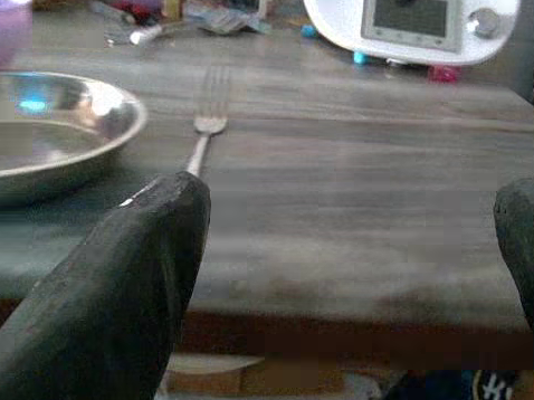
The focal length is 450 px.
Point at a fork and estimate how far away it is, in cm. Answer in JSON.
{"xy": [212, 111], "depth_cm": 35.1}
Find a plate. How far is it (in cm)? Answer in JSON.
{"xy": [41, 133], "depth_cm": 26.1}
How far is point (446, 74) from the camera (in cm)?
54.3
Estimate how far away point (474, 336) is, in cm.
20.6
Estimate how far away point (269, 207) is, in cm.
24.5
